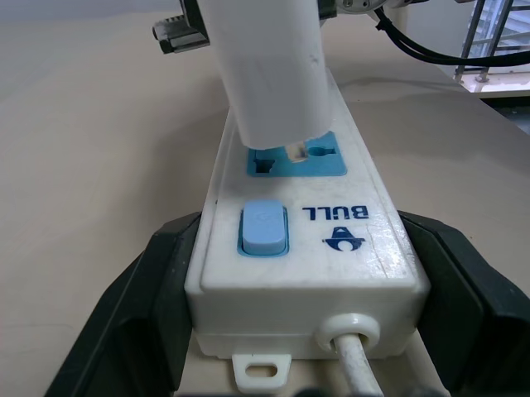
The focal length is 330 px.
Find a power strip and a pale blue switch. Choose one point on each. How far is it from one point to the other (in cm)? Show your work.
Power strip: pixel (266, 310), depth ≈ 7.8 cm
Pale blue switch: pixel (263, 219), depth ≈ 8.5 cm
Difference in the image plane ≈ 2.1 cm
Depth difference = 8.5 − 7.8 = 0.7 cm
Distance = √(difference in the image plane² + depth difference²) = √(2.1² + 0.7²) = 2.2 cm
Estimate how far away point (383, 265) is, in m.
0.077
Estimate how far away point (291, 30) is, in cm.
6.2
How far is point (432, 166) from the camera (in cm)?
16.7
